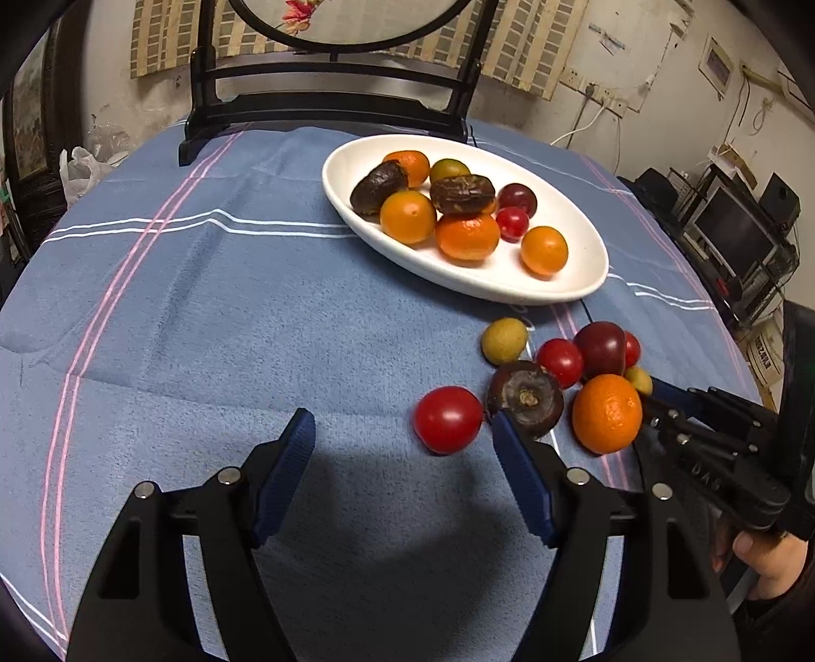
For the blue cloth at pixel x=203, y=316, the stationary target, which direction must the plum be moved horizontally in the image?
(A) right
(B) left
(B) left
Which side of the image would the dark brown fruit at pixel x=525, y=397 move toward on its way to the blue cloth at pixel x=203, y=316, the left or the right?
(A) right
(B) left
(B) left
Is the red tomato at pixel x=447, y=418 slimmer than 74 millimetres?
(A) No
(B) Yes
(B) Yes
Seen from the wrist camera, is moving the plum toward the red tomato at pixel x=447, y=418 a move to the right or to the left?
(A) right
(B) left
(B) left
For the dark brown fruit at pixel x=525, y=397 to reach the location of the yellow-green fruit at pixel x=504, y=339, what distances along the camera's left/right, up/down and forward/back are needed?
(A) left: 6 millimetres, down: 28 millimetres and forward: 19 millimetres
(B) left: 6 millimetres, up: 28 millimetres and forward: 19 millimetres
(B) left: 6 millimetres, up: 28 millimetres and forward: 19 millimetres
